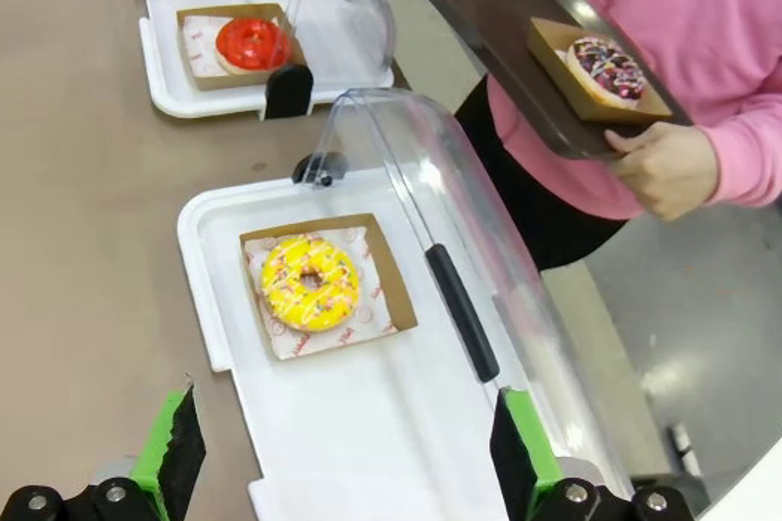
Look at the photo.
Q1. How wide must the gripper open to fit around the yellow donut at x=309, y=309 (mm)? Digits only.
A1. 92

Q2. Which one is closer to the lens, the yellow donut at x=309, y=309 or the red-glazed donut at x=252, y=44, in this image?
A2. yellow donut

